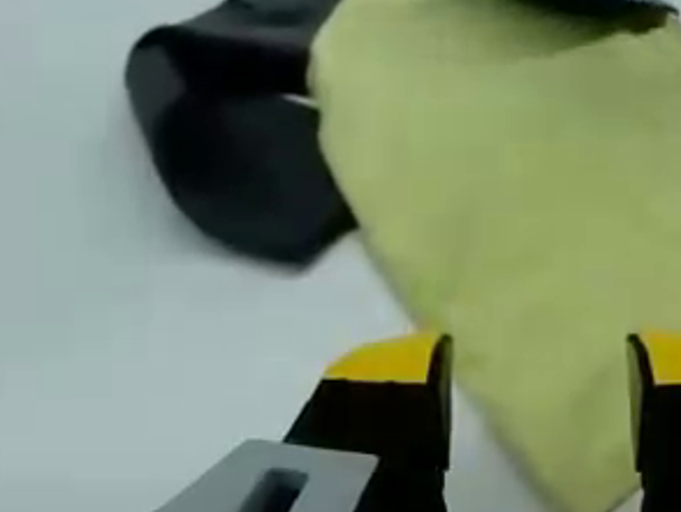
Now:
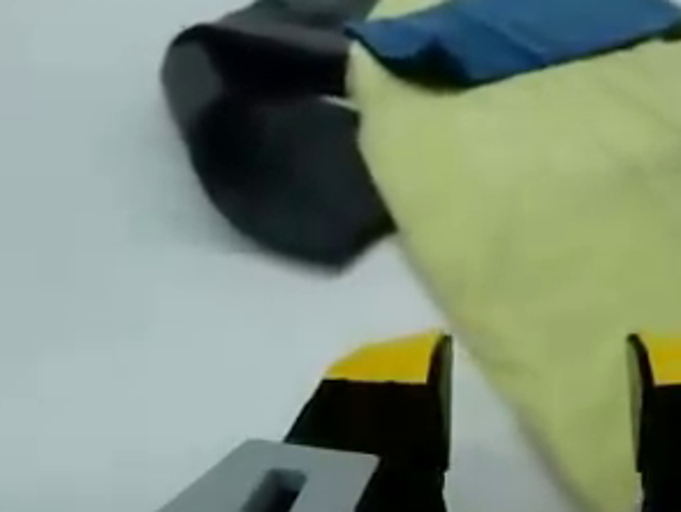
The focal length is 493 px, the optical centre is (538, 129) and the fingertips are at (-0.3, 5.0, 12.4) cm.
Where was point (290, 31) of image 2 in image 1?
[252, 31]
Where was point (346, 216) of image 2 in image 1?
[308, 214]
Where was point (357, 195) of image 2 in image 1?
[319, 193]
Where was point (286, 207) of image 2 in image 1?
[249, 207]
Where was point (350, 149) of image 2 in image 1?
[312, 147]
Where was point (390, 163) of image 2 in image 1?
[351, 159]
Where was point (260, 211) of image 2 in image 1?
[224, 212]
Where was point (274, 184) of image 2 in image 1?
[237, 184]
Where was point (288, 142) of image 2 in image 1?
[250, 142]
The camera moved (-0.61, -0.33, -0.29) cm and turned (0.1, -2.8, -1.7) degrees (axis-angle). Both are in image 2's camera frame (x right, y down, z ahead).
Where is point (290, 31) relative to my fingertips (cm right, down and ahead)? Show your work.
Match in image 1: (252, 31)
Lens distortion: too large to triangulate
Depth: about 24.7 cm
Right of the camera: about -13.9 cm
Down from the camera: about -5.5 cm
From the fingertips = (right, down, depth) - fingertips = (-13.9, -5.5, 24.7) - (-0.3, 5.0, 12.4) = (-13.6, -10.5, 12.3) cm
If I closed now, would that point be between the fingertips? no
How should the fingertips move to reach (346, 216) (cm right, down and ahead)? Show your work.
Match in image 1: (308, 214)
Lens distortion: too large to triangulate
Depth: about 19.1 cm
Right of the camera: about -8.0 cm
Down from the camera: about 3.6 cm
From the fingertips = (right, down, depth) - fingertips = (-8.0, 3.6, 19.1) - (-0.3, 5.0, 12.4) = (-7.7, -1.4, 6.7) cm
If I closed now, would that point be between the fingertips? no
